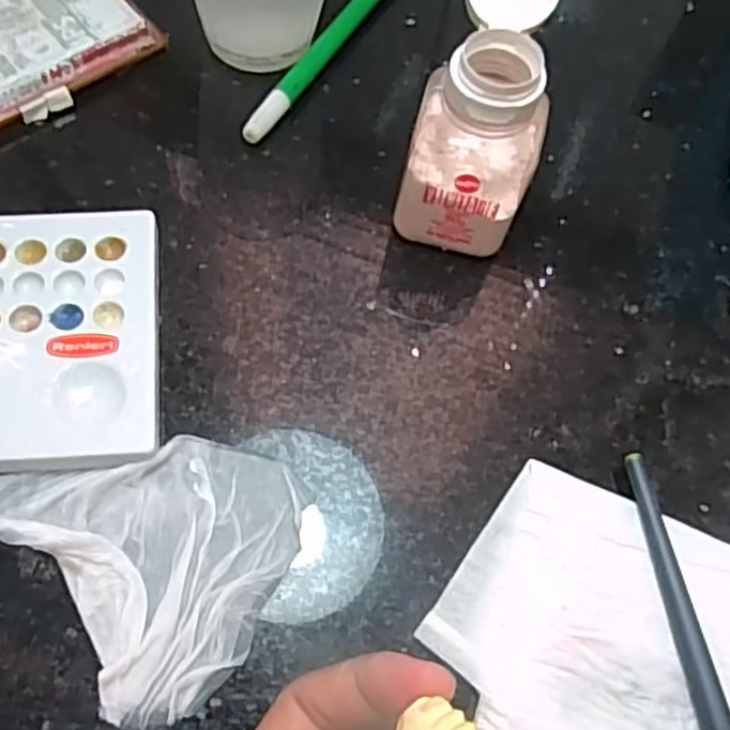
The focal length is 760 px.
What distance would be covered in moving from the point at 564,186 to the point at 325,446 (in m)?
0.14

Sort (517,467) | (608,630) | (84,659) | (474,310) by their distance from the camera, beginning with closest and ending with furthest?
(84,659), (608,630), (517,467), (474,310)

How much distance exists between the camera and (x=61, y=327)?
0.805 ft

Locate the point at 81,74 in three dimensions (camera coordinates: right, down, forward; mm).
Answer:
(-112, -113, 301)

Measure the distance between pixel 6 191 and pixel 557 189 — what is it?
21.0cm

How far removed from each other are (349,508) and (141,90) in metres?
0.19

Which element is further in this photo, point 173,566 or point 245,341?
point 245,341

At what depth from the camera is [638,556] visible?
241 millimetres

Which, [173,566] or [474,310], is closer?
[173,566]

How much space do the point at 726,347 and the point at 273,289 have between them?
6.40 inches

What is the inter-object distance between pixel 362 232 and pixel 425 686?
173mm

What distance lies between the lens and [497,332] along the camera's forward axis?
0.28 m

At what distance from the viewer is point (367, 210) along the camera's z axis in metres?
0.30

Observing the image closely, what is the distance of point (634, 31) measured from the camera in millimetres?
357

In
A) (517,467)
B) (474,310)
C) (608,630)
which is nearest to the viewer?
(608,630)

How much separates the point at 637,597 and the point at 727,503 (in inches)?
1.88

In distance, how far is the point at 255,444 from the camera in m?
0.24

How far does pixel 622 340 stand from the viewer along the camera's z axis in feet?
0.92

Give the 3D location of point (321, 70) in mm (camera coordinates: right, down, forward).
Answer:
(-19, -120, 323)

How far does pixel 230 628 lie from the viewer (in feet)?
0.71

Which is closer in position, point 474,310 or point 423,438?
point 423,438

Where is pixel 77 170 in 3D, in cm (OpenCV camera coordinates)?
(-11.0, -7.4, 28.9)

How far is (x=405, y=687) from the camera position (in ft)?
0.56
